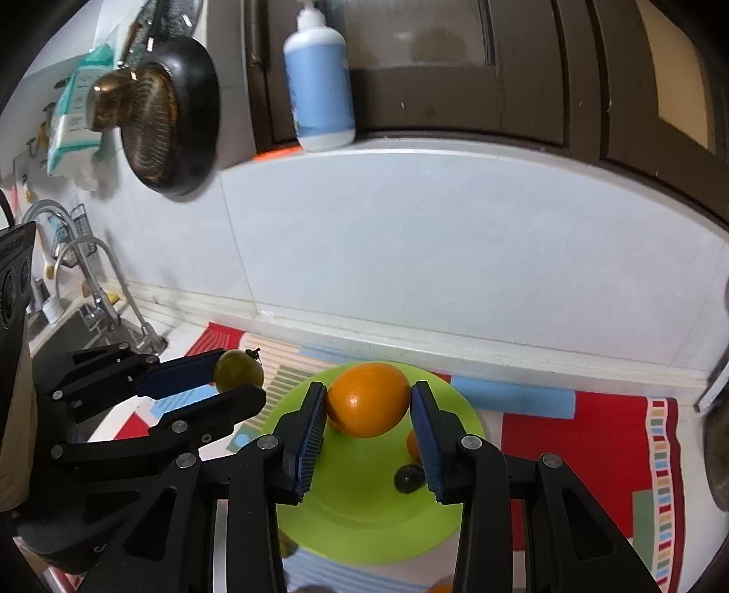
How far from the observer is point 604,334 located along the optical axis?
0.729 ft

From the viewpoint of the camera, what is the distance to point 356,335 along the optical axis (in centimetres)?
32.9

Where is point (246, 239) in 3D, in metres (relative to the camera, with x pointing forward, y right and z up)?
(0.309, -0.148, 0.090)

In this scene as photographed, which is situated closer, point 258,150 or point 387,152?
point 387,152

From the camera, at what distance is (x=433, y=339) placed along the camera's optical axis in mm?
303

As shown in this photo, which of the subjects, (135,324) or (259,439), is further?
(135,324)

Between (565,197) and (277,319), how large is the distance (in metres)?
0.359

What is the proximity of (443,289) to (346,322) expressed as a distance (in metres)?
0.124

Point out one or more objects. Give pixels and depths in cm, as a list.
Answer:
- orange (368,399): 10.5 cm
- blue bottle (321,87): 18.8 cm

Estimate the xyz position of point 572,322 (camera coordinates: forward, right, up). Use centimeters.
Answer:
(23.2, 21.0, -0.9)

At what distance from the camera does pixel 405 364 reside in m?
0.314

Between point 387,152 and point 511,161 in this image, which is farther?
point 387,152

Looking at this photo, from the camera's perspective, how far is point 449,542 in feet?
0.560

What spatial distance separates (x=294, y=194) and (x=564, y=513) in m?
0.296

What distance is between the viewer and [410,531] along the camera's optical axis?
175mm

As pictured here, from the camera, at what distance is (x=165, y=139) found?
0.202m

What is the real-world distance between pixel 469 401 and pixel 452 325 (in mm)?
85

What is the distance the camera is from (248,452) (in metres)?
0.069
